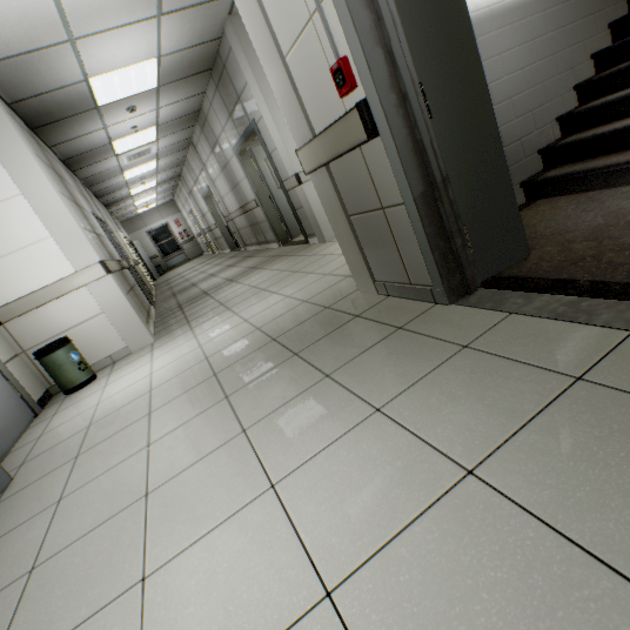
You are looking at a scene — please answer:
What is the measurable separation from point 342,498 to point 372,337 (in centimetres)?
110

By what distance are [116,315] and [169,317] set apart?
1423 millimetres

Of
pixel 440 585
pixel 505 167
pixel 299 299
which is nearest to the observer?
pixel 440 585

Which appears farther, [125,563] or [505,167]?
[505,167]

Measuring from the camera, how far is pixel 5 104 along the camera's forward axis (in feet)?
15.7

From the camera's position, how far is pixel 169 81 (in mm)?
6318

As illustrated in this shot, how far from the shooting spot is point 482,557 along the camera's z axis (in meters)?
0.85

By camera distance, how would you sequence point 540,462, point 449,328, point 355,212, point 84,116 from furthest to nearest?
point 84,116, point 355,212, point 449,328, point 540,462

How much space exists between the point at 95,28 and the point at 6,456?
14.4ft

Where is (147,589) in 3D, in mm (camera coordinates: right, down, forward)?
(-536, 882, 1206)

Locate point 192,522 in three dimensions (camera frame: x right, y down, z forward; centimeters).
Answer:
(-46, 78, 140)

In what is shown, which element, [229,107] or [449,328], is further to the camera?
[229,107]

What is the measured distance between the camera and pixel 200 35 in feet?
17.5

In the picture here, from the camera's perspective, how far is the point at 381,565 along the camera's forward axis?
3.06 feet

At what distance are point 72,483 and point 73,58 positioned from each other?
4831mm

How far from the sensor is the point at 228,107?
691cm

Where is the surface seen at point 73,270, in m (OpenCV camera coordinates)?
(-2.81, -0.51, 4.49)

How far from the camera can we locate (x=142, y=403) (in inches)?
113

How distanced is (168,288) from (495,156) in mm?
10723

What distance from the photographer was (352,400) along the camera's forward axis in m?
1.67

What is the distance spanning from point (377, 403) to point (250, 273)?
546 cm

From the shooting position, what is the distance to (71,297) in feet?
14.8

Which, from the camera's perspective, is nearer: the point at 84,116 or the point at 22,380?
the point at 22,380
